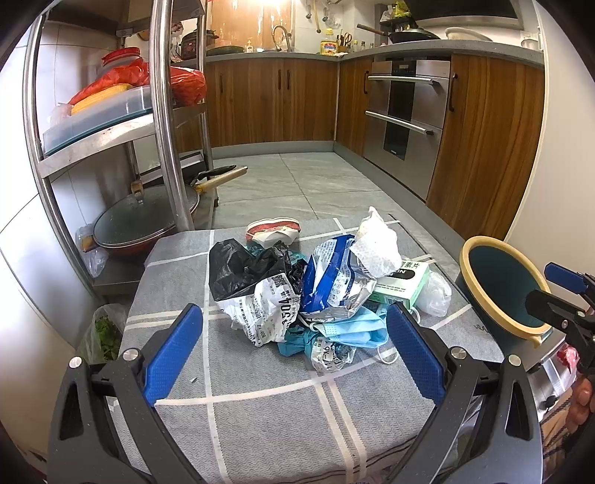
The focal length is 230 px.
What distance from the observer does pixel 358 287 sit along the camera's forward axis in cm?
25.1

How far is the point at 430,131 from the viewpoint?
2.256ft

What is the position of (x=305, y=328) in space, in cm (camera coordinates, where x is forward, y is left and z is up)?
(22.5, -1.2, -8.6)

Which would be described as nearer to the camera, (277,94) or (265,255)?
(265,255)

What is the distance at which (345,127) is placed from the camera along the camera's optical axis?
1.425 metres

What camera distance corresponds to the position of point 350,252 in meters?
0.280

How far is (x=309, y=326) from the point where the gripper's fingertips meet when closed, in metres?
0.100

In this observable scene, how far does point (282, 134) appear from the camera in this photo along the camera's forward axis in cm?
153.9

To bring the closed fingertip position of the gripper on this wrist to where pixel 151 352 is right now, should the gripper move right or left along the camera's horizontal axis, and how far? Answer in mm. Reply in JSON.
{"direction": "left", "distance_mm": 53}

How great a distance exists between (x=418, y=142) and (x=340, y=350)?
0.912 metres

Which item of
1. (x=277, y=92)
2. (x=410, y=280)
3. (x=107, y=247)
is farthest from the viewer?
(x=277, y=92)

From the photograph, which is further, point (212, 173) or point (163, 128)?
point (212, 173)

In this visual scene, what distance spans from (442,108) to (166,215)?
0.955m

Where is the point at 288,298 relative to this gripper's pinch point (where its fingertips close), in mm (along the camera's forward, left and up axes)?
(108, 7, -22)

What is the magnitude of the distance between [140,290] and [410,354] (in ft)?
1.191

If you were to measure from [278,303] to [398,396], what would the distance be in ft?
0.563

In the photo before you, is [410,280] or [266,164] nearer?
[410,280]

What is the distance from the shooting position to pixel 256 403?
0.617ft

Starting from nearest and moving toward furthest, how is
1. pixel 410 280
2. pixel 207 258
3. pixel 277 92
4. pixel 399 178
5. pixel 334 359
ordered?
pixel 334 359 < pixel 410 280 < pixel 207 258 < pixel 399 178 < pixel 277 92

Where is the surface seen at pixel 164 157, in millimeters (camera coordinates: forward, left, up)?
(324, 220, 148)

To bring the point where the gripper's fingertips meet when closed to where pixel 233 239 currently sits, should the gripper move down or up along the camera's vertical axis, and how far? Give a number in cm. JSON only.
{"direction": "up", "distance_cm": 4.1}

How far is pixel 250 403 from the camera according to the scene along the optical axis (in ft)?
0.613

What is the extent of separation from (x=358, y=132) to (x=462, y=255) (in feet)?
3.930

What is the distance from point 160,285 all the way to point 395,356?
0.342 m

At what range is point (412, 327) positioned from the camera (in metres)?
0.084

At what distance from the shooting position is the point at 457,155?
23.41 inches

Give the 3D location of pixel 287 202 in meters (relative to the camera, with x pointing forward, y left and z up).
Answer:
(1.012, 0.032, 0.190)
